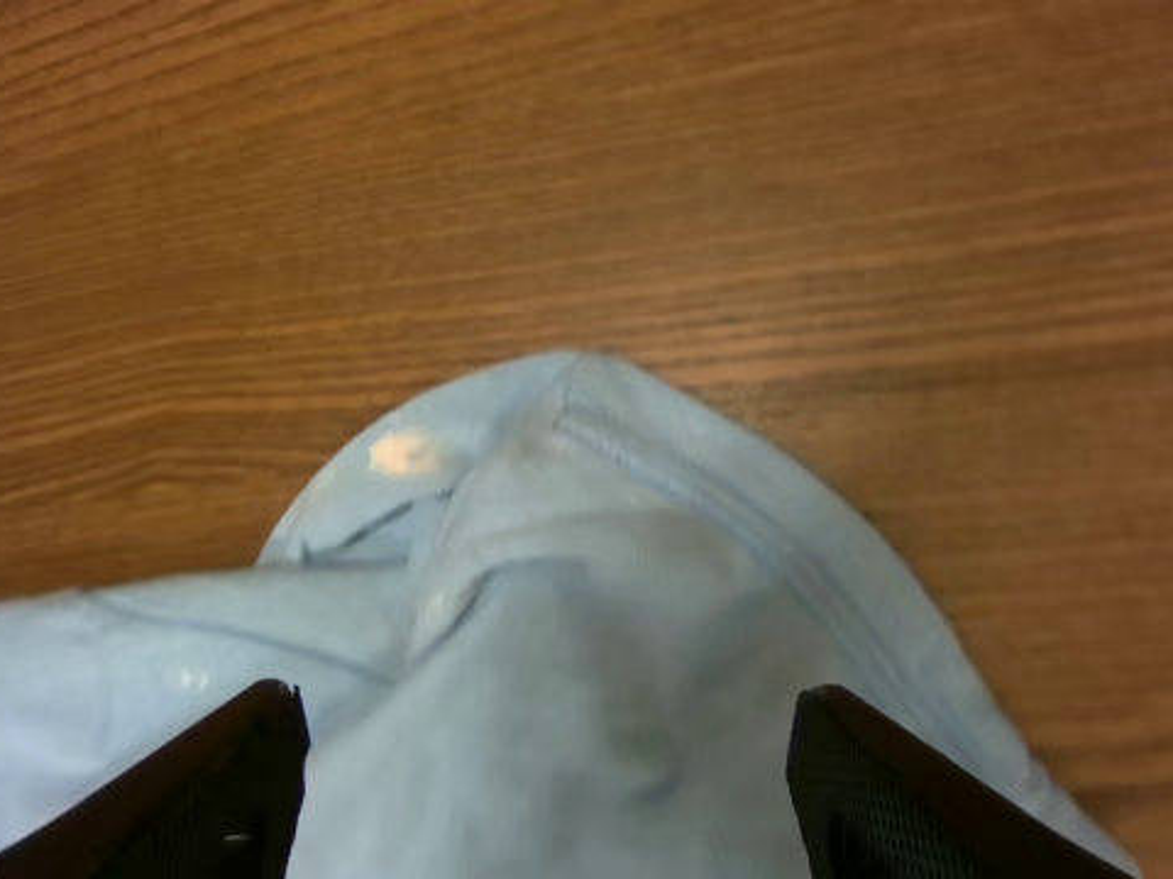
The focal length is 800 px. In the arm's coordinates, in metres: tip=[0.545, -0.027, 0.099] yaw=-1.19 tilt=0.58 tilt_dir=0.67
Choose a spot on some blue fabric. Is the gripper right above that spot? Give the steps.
Blue fabric: at (555, 594)
Where the gripper would land: (617, 637)
Offset right in the picture ≈ -0.014 m
Offset up in the picture ≈ 0.010 m
Picture right, in the arm's axes = (cos(yaw), sin(yaw)) = (cos(-1.19), sin(-1.19)) = (0.372, -0.928)
Picture up, in the arm's axes = (-sin(yaw), cos(yaw)) = (0.928, 0.372)
Move = offset right · picture right + offset up · picture up = -0.014 · (0.372, -0.928) + 0.010 · (0.928, 0.372) = (0.004, 0.017) m
New position = tip + move = (0.545, -0.027) + (0.004, 0.017) = (0.549, -0.010) m
Distance to move = √(0.004² + 0.017²) = 0.017 m
Lined up (within 0.02 m)? 0.017 < 0.02, so yes
